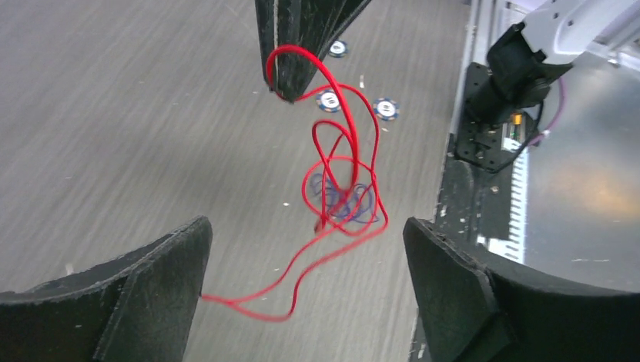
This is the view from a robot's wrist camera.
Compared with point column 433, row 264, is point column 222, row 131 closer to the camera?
Nope

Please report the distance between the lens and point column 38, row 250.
Roughly 347 millimeters.

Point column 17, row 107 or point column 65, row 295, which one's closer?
The closer one is point column 65, row 295.

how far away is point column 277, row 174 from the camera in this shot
It's 431 millimeters away.

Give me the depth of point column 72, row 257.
Looks like 350 millimeters.

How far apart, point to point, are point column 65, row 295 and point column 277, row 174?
They're about 369 millimeters apart.

